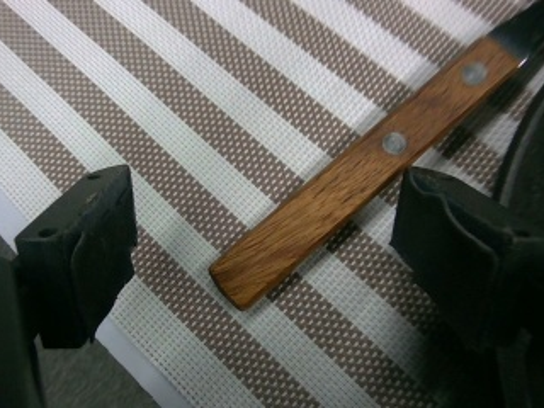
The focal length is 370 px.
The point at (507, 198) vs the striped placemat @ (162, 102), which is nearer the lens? point at (507, 198)
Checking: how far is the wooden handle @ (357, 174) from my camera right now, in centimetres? 10.8
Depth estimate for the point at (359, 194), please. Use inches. 4.2
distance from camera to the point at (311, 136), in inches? 4.6
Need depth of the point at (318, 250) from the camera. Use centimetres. 11.1
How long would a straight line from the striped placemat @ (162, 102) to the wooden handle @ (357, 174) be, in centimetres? 6.8
